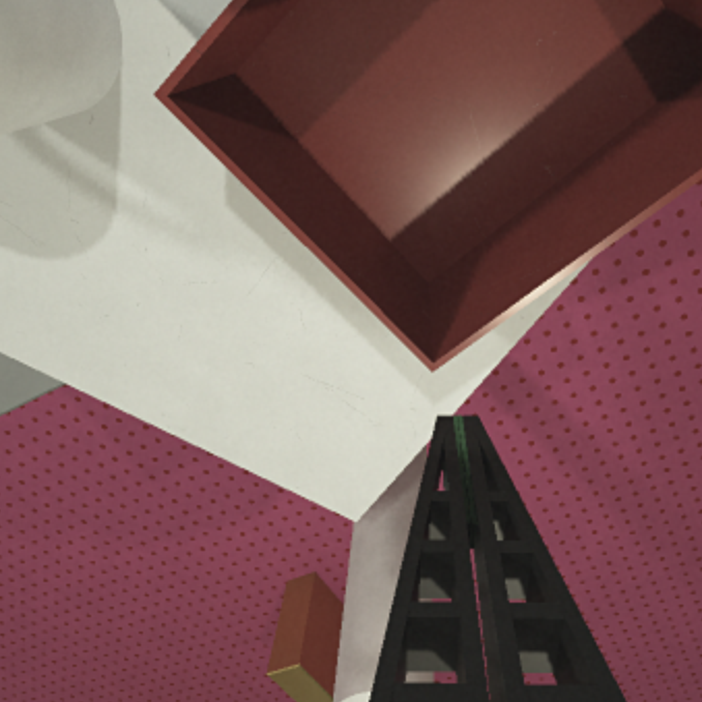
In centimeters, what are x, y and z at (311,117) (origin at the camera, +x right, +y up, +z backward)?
(-1.7, 10.7, -26.5)

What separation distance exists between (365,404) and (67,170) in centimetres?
19.7

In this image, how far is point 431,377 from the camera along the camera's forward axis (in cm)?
33.4

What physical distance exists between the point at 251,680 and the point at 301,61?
7.672 feet

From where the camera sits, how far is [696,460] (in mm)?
1467

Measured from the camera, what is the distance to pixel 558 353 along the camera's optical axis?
4.406 feet

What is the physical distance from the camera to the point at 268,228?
0.297 meters

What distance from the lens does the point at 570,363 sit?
1.354 meters

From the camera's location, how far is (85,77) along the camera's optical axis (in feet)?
0.794

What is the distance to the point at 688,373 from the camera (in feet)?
4.387

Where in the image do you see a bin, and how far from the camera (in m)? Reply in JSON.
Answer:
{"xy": [495, 44], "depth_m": 0.242}

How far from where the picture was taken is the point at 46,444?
5.355ft

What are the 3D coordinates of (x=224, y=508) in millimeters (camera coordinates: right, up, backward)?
(-361, -457, -1703)

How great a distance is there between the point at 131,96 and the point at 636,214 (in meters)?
0.225
